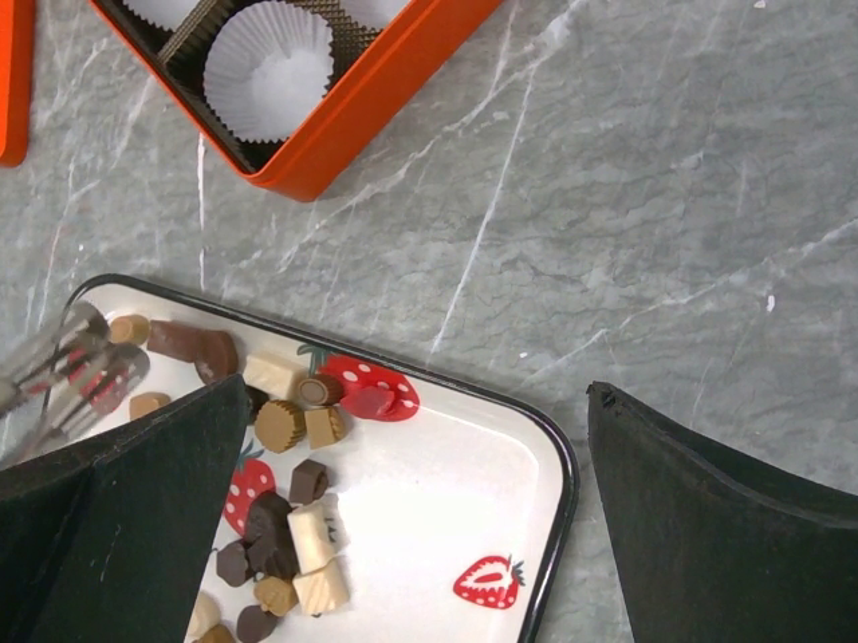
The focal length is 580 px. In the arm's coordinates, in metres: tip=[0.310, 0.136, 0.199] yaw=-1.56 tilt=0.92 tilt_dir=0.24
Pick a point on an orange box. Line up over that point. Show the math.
Orange box: pixel (291, 168)
Going straight down, the gripper lands at: (521, 357)
Offset right in the image ≈ -0.115 m
Offset up in the image ≈ 0.103 m
Image right, in the arm's axes = (cos(yaw), sin(yaw)) = (cos(-1.56), sin(-1.56)) = (0.011, -1.000)
Image up, in the arm's axes = (-sin(yaw), cos(yaw)) = (1.000, 0.011)
Move = offset right * image right + offset up * image up = -0.115 * (0.011, -1.000) + 0.103 * (1.000, 0.011) = (0.102, 0.116) m
Target = tip + move = (0.310, 0.136) + (0.102, 0.116) = (0.412, 0.252) m
Length of the move = sqrt(0.102^2 + 0.116^2) = 0.154 m
Already lined up (within 0.02 m)? 0.154 >= 0.02, so no
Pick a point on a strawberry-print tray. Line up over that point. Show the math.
Strawberry-print tray: pixel (449, 501)
Going straight down, the gripper lands at: (521, 357)
Offset right in the image ≈ -0.041 m
Offset up in the image ≈ -0.084 m
Image right, in the arm's axes = (cos(yaw), sin(yaw)) = (cos(-1.56), sin(-1.56)) = (0.011, -1.000)
Image up, in the arm's axes = (-sin(yaw), cos(yaw)) = (1.000, 0.011)
Move = offset right * image right + offset up * image up = -0.041 * (0.011, -1.000) + (-0.084) * (1.000, 0.011) = (-0.084, 0.040) m
Target = tip + move = (0.310, 0.136) + (-0.084, 0.040) = (0.226, 0.176) m
Length of the move = sqrt((-0.084)^2 + 0.040^2) = 0.093 m
Already lined up (within 0.02 m)? 0.093 >= 0.02, so no
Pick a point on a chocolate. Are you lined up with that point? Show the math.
Chocolate: pixel (311, 474)
Going straight down, the gripper lands at: (521, 357)
Offset right in the image ≈ -0.121 m
Offset up in the image ≈ -0.070 m
Image right, in the arm's axes = (cos(yaw), sin(yaw)) = (cos(-1.56), sin(-1.56)) = (0.011, -1.000)
Image up, in the arm's axes = (-sin(yaw), cos(yaw)) = (1.000, 0.011)
Move = offset right * image right + offset up * image up = -0.121 * (0.011, -1.000) + (-0.070) * (1.000, 0.011) = (-0.071, 0.120) m
Target = tip + move = (0.310, 0.136) + (-0.071, 0.120) = (0.239, 0.256) m
Length of the move = sqrt((-0.071)^2 + 0.120^2) = 0.139 m
Lined up (within 0.02 m)? 0.139 >= 0.02, so no
